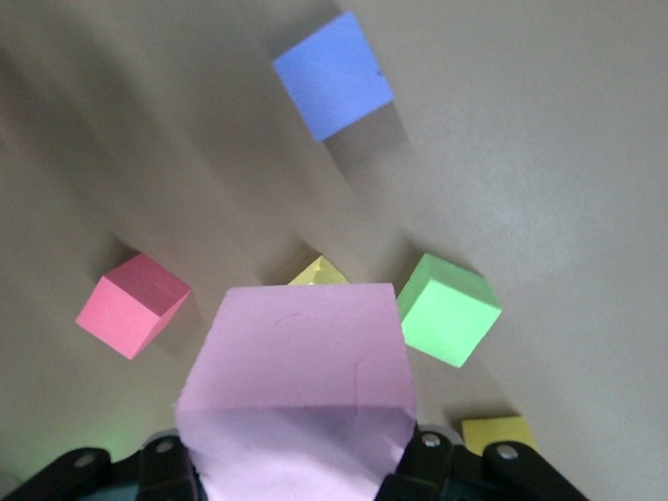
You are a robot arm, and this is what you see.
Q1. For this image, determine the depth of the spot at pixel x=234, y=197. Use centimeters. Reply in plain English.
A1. The depth of the spot at pixel x=234, y=197 is 35.6 cm.

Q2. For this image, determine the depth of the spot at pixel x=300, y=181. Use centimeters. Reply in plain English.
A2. The depth of the spot at pixel x=300, y=181 is 34.3 cm.

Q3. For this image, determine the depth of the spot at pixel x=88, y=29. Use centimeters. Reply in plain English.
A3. The depth of the spot at pixel x=88, y=29 is 31.9 cm.

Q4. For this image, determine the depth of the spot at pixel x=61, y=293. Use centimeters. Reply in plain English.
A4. The depth of the spot at pixel x=61, y=293 is 41.8 cm.

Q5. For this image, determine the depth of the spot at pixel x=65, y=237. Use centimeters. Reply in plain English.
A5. The depth of the spot at pixel x=65, y=237 is 39.4 cm.

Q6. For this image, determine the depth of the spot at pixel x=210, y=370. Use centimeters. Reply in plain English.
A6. The depth of the spot at pixel x=210, y=370 is 12.2 cm.

